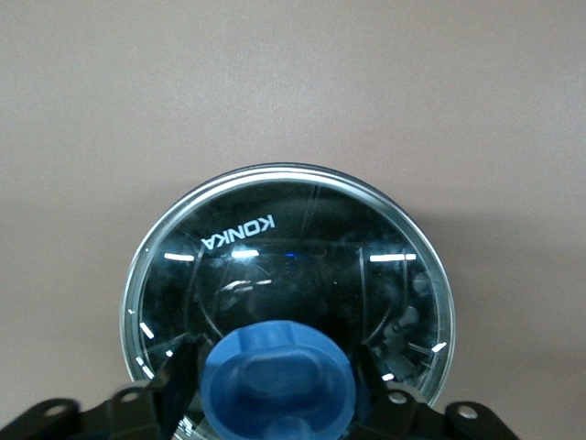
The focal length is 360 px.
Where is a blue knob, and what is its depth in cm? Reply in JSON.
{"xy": [278, 376], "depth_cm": 14.0}
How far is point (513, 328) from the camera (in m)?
0.270
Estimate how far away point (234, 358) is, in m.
0.137
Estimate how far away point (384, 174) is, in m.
0.253
